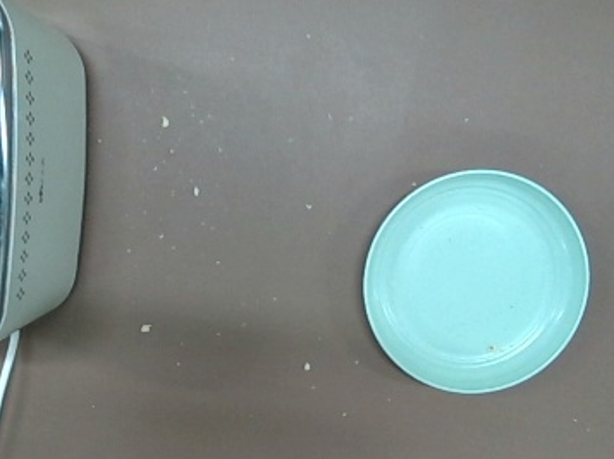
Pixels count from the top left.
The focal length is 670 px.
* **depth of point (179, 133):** 58.7 cm
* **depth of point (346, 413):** 61.4 cm
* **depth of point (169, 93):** 58.4 cm
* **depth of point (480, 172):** 58.1 cm
